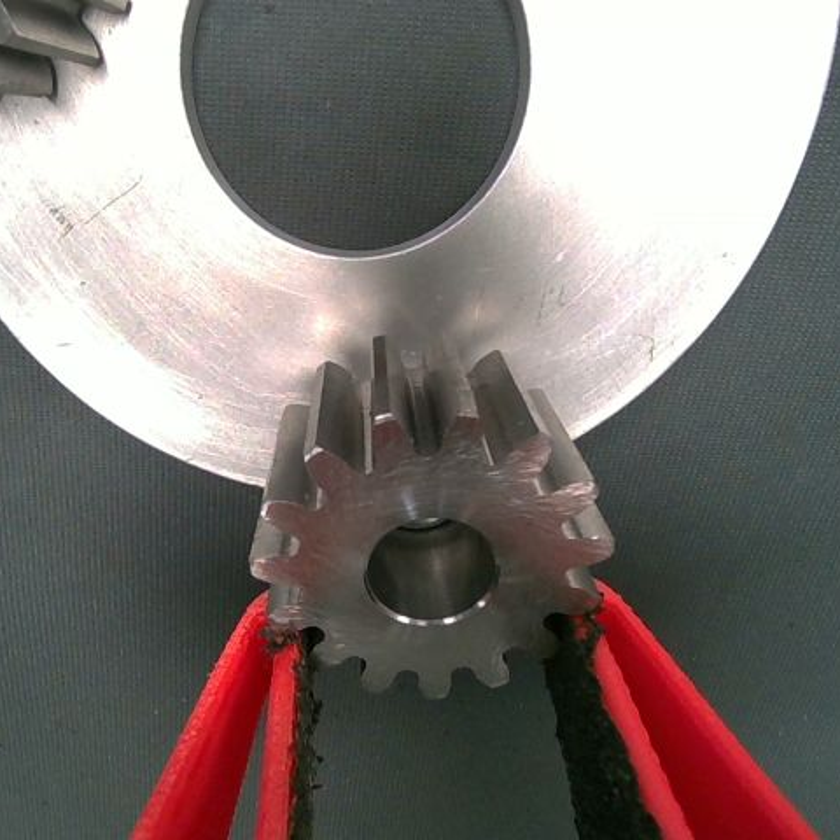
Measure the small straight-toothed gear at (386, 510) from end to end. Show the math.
Physical size ≈ 3.8 cm
Endpoints: (268, 484), (603, 558)
Apparent size = sqrt((603 - 268)^2 + (558 - 484)^2) = 343 px
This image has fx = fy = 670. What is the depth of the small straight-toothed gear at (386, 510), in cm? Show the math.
Depth = focal length * physical size / apparent size = 670 * 3.8 / 343 = 7.4 cm
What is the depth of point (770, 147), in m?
0.10
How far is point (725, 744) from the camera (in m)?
0.06
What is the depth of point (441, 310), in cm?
11.0
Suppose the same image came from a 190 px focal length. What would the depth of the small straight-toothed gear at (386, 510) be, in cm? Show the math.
Depth = focal length * physical size / apparent size = 190 * 3.8 / 343 = 2.1 cm
